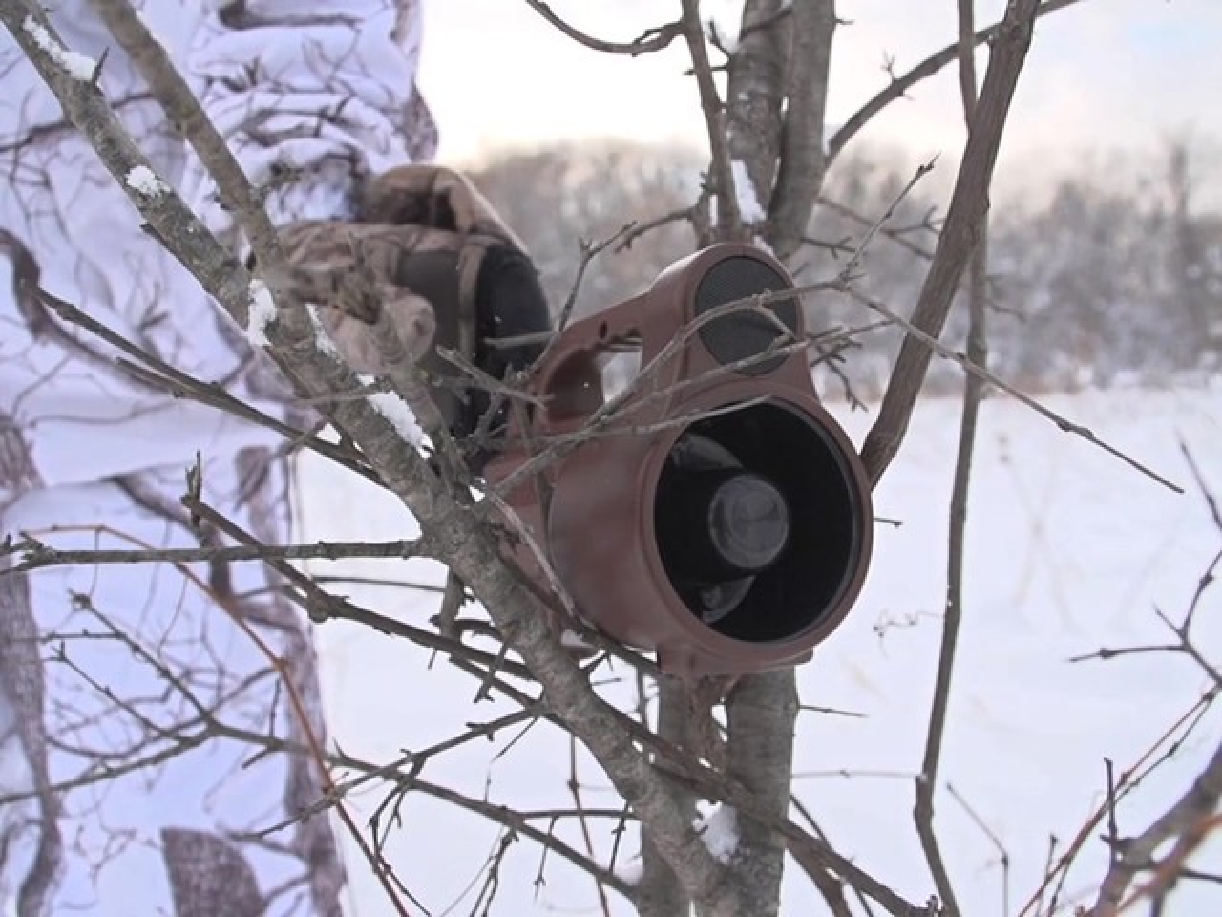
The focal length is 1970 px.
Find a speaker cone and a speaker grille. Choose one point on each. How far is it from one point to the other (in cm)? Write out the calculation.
Speaker cone: pixel (758, 522), depth ~ 91.9 cm
Speaker grille: pixel (743, 323), depth ~ 94.8 cm
Offset in the image plane ~ 9.5 cm
Depth offset = 94.8 - 91.9 = 2.9 cm
Straight-line distance = sqrt(offset in the image plane**2 + depth offset**2) = sqrt(9.5**2 + 2.9**2) = 9.9 cm
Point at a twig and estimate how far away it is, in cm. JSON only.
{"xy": [1007, 390], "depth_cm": 87.9}
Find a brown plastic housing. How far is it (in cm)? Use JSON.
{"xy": [697, 438], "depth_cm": 95.3}
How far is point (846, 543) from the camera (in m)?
0.94
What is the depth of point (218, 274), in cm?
78.7
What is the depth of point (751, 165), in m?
1.25
